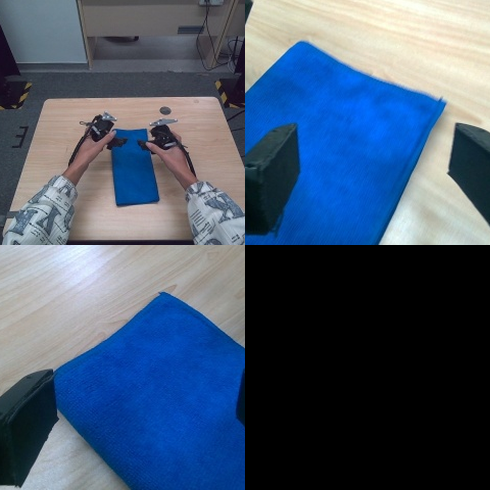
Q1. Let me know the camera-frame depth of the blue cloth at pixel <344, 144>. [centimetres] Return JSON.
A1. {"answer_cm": 16.6}

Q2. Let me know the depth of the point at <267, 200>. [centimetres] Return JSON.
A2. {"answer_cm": 6.4}

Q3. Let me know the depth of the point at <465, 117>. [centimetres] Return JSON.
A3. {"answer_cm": 17.6}

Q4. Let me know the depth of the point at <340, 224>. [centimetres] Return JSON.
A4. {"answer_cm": 13.8}

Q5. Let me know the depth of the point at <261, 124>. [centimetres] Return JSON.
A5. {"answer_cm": 17.3}

